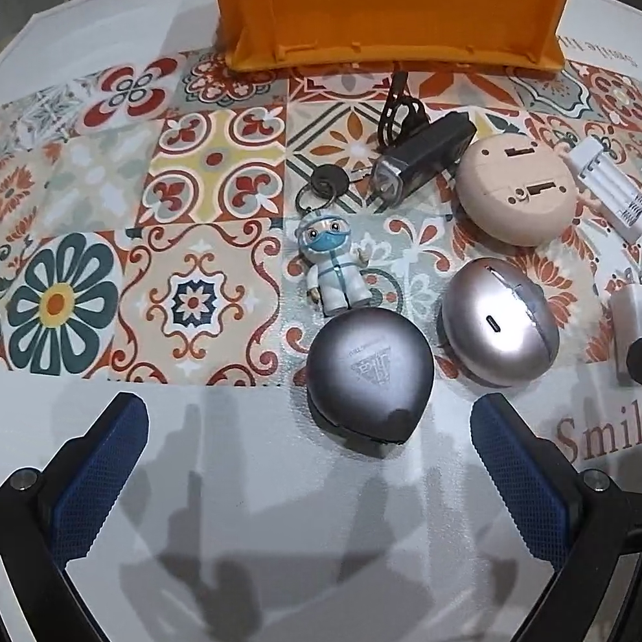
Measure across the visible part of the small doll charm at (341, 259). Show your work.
Physical size ~ 2.7 cm
Endpoints: (309, 265), (365, 255)
Size in pixels = sqrt((365 - 309)**2 + (265 - 255)**2) = 57 px
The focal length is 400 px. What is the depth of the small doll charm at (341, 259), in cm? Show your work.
Depth = focal length * physical size / size in pixels = 400 * 2.7 / 57 = 18.9 cm
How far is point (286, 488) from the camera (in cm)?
16.2
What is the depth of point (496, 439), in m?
0.094
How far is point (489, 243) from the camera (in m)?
0.206
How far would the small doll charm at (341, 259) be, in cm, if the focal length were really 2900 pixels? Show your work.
Depth = focal length * physical size / size in pixels = 2900 * 2.7 / 57 = 137.4 cm
